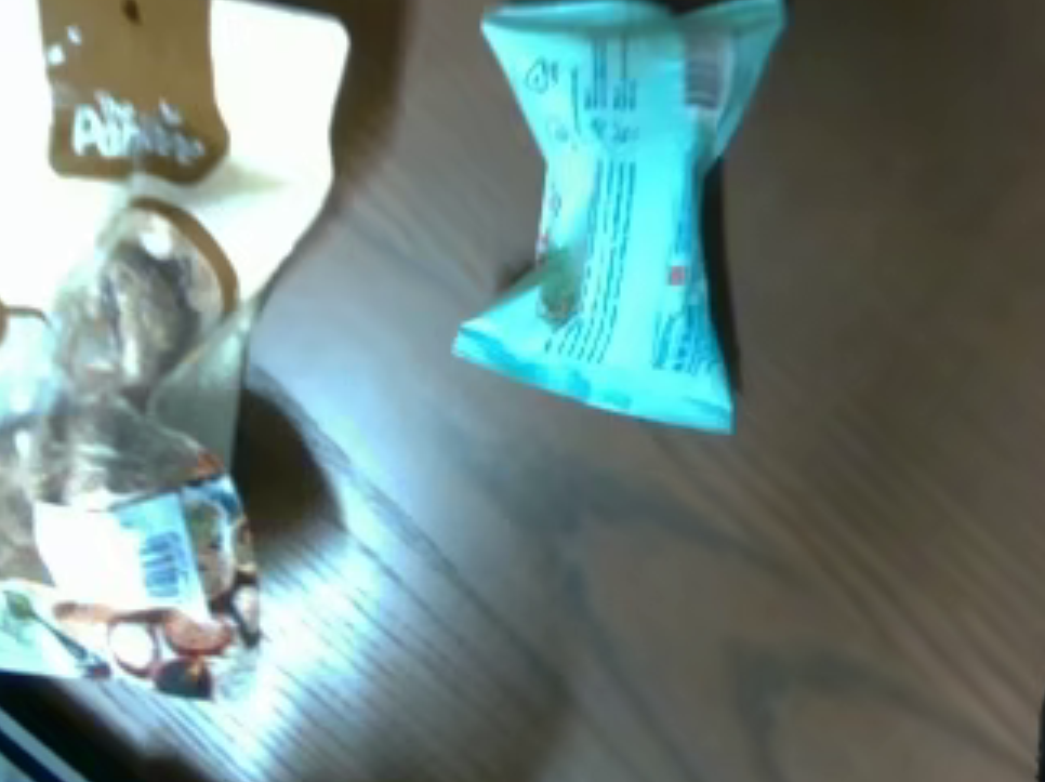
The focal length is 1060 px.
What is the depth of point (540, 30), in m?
0.303
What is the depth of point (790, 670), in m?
0.346
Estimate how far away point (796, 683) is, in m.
0.347
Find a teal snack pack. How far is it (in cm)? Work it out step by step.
Location: (634, 79)
Edge pixels: (584, 404), (637, 2)
Apparent size = sqrt((637 - 584)^2 + (404 - 2)^2) = 405 px
True size ≈ 11.9 cm
Distance from the camera = focal length * true size / apparent size = 1060 * 11.9 / 405 = 31.1 cm
